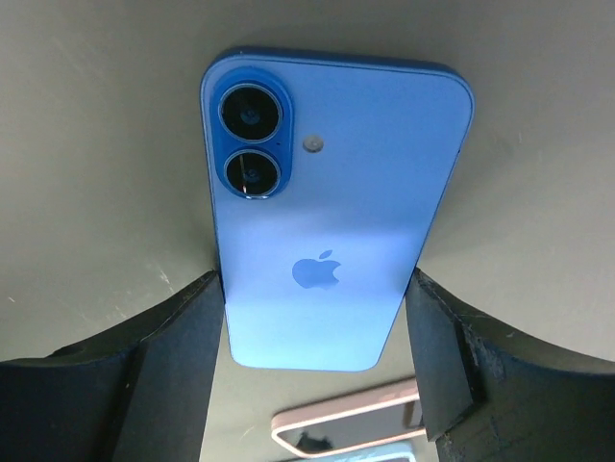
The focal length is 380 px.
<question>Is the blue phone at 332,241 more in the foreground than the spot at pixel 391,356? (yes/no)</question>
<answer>Yes.</answer>
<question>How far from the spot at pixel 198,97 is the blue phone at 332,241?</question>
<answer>60 millimeters.</answer>
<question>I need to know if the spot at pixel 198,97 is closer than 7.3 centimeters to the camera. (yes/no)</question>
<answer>No.</answer>
